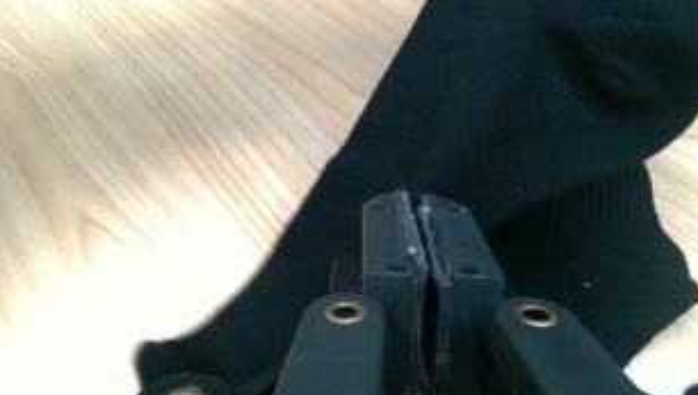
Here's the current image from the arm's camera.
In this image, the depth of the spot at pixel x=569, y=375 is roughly 2 in.
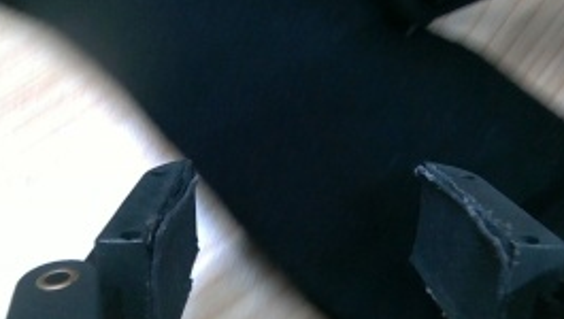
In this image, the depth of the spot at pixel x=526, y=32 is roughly 6 in.
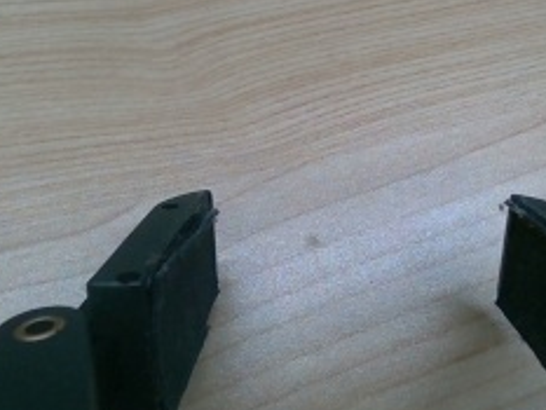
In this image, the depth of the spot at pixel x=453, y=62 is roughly 6 in.
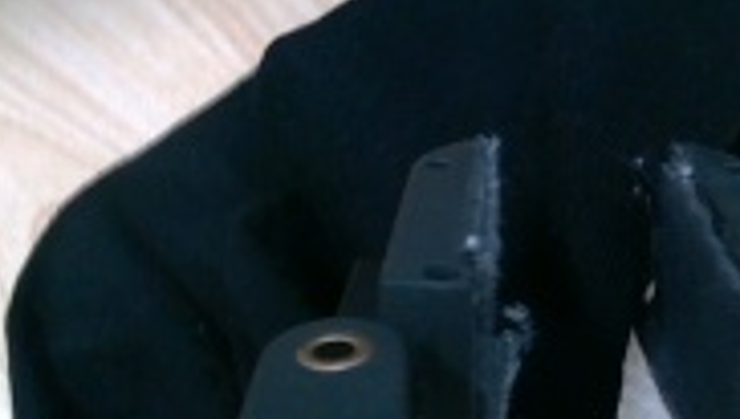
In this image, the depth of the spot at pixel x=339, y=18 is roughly 7 in.
